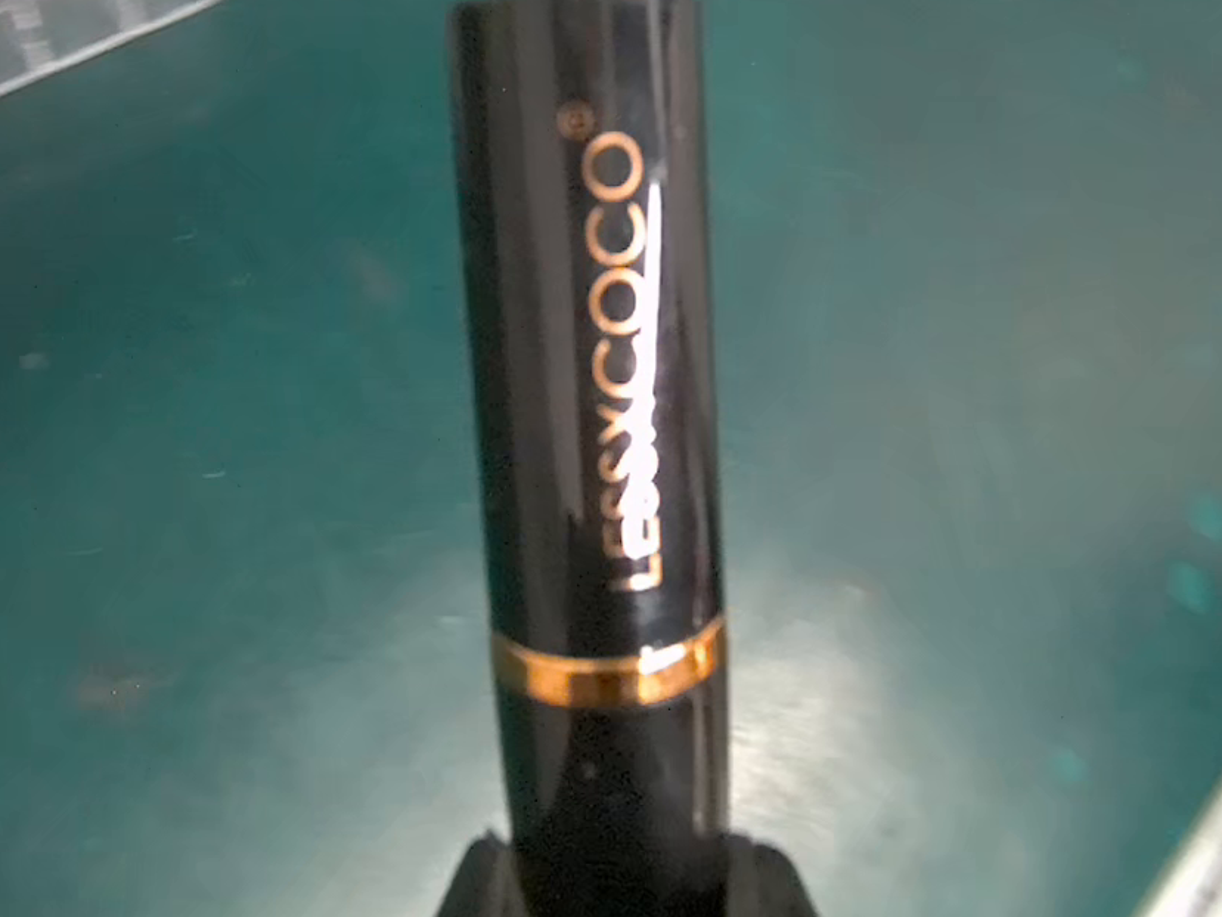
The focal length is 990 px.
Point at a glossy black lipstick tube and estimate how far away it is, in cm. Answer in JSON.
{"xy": [571, 68], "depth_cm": 7.3}
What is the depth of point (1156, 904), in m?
0.338
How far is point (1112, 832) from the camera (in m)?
0.338
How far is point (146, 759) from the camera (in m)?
0.232
